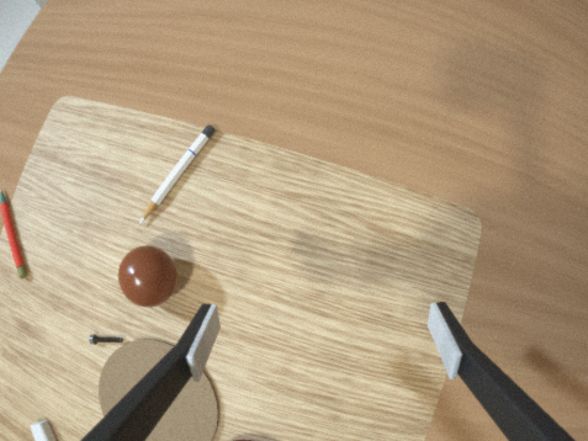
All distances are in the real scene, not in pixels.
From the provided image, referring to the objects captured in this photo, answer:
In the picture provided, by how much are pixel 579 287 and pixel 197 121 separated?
1.102ft

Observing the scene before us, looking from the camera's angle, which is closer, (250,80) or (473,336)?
(473,336)

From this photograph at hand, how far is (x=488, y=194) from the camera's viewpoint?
247mm

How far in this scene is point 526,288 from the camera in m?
0.231

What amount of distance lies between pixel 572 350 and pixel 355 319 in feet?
0.616

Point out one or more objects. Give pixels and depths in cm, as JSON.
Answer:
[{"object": "bolt", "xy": [98, 339], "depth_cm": 22.7}, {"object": "pencil", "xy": [179, 169], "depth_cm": 24.8}, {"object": "ball", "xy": [147, 276], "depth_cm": 20.2}, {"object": "coaster", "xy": [183, 418], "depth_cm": 21.6}, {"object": "pen", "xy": [12, 237], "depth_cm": 24.3}]

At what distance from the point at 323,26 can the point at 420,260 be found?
0.209 meters

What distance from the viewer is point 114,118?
0.267 metres

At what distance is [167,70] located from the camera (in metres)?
0.275

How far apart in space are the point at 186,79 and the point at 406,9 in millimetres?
206

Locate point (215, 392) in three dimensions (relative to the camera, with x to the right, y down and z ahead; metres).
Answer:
(-0.055, 0.115, 0.222)

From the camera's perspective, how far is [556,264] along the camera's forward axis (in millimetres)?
234

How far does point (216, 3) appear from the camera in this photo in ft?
0.952

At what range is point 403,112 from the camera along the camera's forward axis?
26.2 cm

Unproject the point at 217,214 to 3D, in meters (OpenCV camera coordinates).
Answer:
(-0.053, -0.004, 0.248)

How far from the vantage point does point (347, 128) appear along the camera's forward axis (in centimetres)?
25.9
